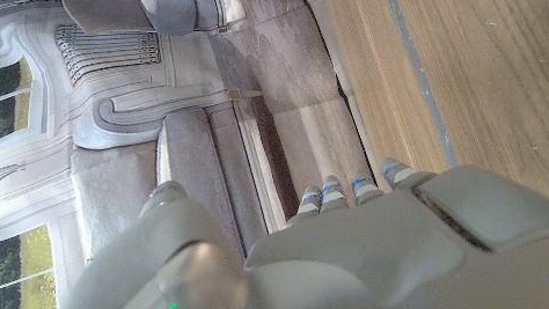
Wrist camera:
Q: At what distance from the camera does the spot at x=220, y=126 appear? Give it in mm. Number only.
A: 482
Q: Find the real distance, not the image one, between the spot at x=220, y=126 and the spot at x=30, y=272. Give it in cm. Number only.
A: 41.1
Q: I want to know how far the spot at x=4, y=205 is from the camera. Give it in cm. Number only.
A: 51.0
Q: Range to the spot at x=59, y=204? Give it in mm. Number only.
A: 481
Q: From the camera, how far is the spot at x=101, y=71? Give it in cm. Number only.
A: 50.2
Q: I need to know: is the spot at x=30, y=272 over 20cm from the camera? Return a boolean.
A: True
